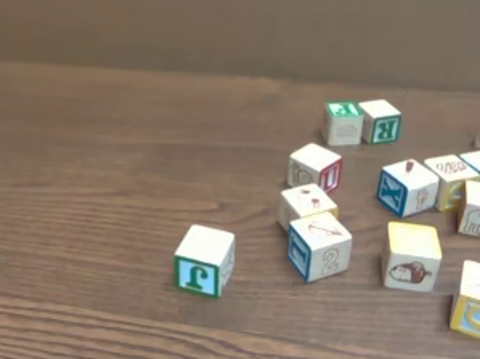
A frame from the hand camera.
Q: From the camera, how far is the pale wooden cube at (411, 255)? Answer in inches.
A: about 12.4 inches
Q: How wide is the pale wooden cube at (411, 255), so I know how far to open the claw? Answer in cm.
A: about 3.3 centimetres
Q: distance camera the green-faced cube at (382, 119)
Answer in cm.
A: about 47.6 centimetres
